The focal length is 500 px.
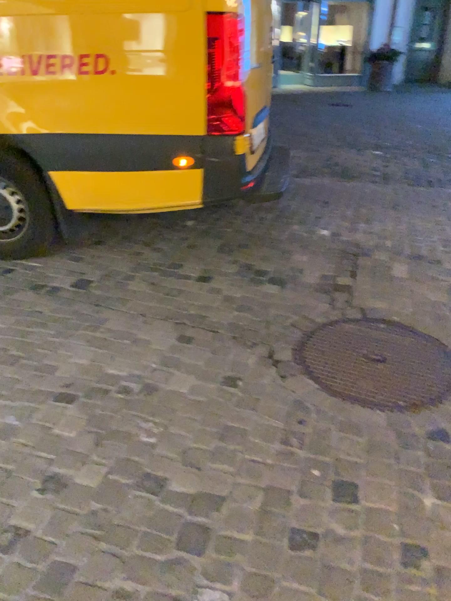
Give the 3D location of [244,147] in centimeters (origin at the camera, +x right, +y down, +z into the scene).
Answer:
(11, -78, 267)

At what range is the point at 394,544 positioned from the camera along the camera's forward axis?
1407 mm

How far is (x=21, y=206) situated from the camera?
3059 millimetres

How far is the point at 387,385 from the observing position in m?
2.11

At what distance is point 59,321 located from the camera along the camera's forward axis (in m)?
2.55

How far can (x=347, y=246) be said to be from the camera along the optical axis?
340 cm

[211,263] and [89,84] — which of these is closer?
[89,84]

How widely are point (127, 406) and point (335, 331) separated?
1.11m

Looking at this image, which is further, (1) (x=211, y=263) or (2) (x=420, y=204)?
(2) (x=420, y=204)

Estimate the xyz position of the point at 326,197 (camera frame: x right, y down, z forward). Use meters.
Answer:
(0.90, -0.86, 4.42)

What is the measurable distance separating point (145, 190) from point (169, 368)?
115cm

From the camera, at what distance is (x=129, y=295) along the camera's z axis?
9.20 ft

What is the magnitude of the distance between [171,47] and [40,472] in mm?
2030

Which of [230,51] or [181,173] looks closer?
[230,51]

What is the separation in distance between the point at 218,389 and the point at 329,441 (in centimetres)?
50

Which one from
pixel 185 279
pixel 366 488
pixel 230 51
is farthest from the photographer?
pixel 185 279

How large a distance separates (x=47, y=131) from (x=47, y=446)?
5.86 feet

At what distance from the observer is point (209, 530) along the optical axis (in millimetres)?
1452

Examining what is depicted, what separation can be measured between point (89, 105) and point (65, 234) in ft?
3.11

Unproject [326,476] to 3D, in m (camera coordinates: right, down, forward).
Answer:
(0.34, 0.60, 1.64)

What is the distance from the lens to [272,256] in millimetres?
3256

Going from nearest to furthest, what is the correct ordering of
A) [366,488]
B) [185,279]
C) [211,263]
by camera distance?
[366,488] → [185,279] → [211,263]

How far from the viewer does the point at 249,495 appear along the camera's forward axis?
5.16ft
